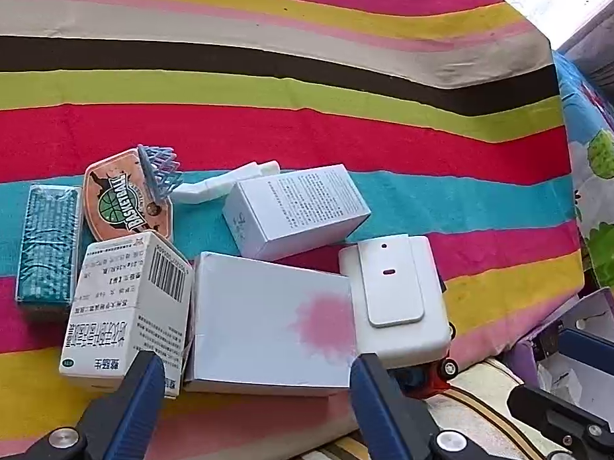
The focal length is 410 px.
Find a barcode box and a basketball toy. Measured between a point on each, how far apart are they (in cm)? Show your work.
Barcode box: pixel (130, 308), depth ≈ 16.0 cm
Basketball toy: pixel (130, 199), depth ≈ 22.5 cm
Gap in the image plane ≈ 5.7 cm
Depth gap = 22.5 - 16.0 = 6.5 cm
Straight-line distance = √(gap in the image plane² + depth gap²) = √(5.7² + 6.5²) = 8.6 cm
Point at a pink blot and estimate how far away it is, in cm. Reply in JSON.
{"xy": [328, 324], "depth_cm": 21.1}
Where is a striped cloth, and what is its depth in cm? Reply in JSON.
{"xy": [63, 126], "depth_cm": 25.1}
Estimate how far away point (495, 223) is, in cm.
37.7
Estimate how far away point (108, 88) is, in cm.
28.0
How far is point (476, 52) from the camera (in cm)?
47.1
